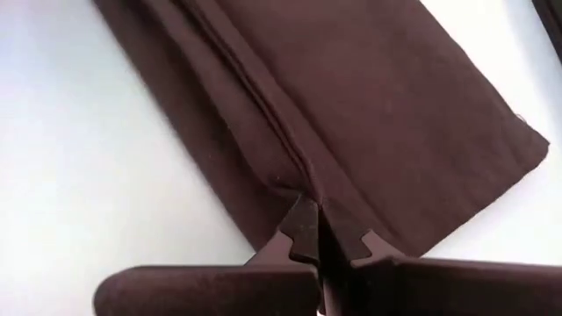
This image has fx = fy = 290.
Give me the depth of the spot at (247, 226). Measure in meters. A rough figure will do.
0.15 m

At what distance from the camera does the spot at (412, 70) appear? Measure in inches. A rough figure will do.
7 in

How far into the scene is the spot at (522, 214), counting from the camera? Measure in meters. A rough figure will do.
0.17 m

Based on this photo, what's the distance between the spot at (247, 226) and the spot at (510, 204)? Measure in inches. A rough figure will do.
6 in

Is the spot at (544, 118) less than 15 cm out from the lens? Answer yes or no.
no

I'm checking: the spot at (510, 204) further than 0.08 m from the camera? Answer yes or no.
yes

